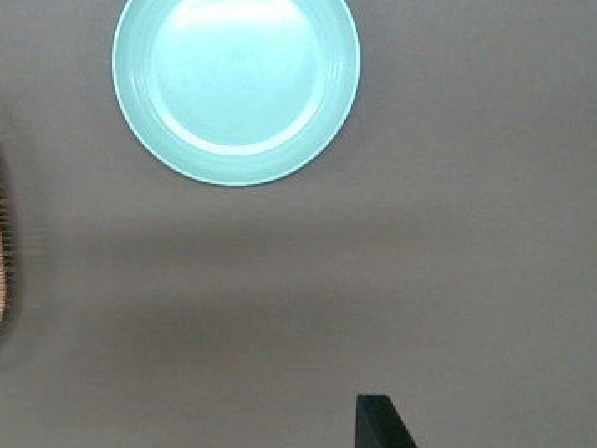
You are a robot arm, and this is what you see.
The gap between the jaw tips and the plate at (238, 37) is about 16 in.
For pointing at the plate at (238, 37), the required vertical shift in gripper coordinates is up.
